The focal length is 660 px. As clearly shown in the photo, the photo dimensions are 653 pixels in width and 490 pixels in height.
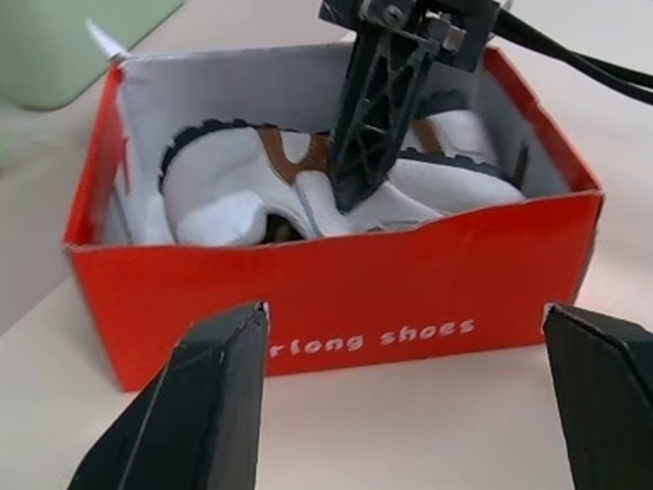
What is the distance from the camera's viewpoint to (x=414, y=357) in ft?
0.912

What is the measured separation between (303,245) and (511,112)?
16.0cm

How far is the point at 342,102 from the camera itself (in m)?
0.259

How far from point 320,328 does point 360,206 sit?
0.055m

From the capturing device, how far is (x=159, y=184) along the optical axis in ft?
1.067

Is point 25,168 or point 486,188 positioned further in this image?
point 25,168

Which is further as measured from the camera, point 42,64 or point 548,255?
point 42,64

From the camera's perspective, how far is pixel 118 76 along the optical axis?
327mm

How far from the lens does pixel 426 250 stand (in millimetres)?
236

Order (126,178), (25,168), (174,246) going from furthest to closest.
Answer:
(25,168) > (126,178) > (174,246)

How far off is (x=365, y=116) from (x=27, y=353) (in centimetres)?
17.8

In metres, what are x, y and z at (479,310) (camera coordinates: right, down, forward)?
(0.062, 0.026, 0.263)

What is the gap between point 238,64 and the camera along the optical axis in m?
0.335

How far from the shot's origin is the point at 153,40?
1.853 feet

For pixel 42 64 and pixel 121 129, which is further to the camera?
pixel 42 64

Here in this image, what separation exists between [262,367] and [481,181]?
0.675ft

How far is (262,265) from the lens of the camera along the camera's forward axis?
0.231m

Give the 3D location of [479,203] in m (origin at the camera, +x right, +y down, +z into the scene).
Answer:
(0.064, -0.017, 0.278)

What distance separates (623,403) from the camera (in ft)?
0.236

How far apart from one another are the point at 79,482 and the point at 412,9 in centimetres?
20.8

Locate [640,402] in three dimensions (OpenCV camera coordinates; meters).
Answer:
(0.033, 0.017, 0.068)

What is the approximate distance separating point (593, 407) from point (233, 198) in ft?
0.714

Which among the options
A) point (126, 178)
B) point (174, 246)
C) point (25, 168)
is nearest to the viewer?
point (174, 246)
